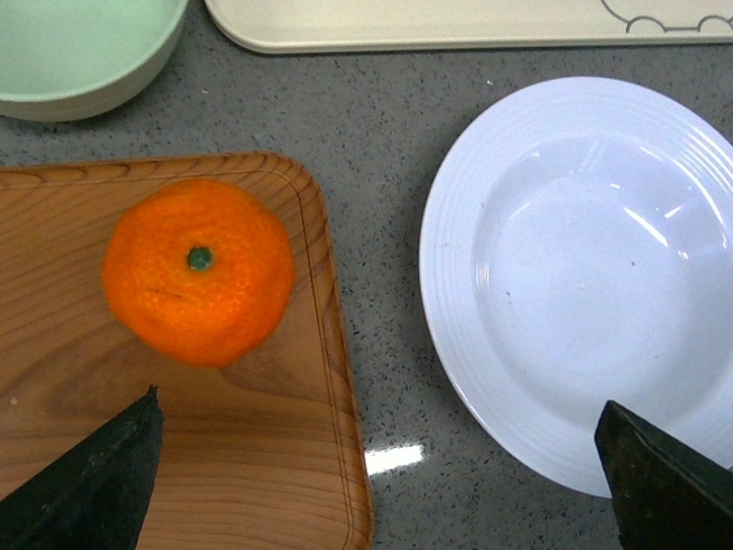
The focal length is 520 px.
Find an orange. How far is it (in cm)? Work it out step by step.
Location: (200, 261)
Edges: (114, 233), (285, 306)
Apparent size = sqrt((285 - 114)^2 + (306 - 233)^2) = 186 px
Actual size ≈ 6.7 cm
Distance from the camera = focal length * actual size / apparent size = 520 * 6.7 / 186 = 18.7 cm
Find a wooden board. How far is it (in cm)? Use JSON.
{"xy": [22, 362], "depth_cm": 22.8}
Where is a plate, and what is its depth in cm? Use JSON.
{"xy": [583, 267], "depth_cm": 29.0}
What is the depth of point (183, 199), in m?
0.186
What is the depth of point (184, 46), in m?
0.276
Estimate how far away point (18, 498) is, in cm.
7.1
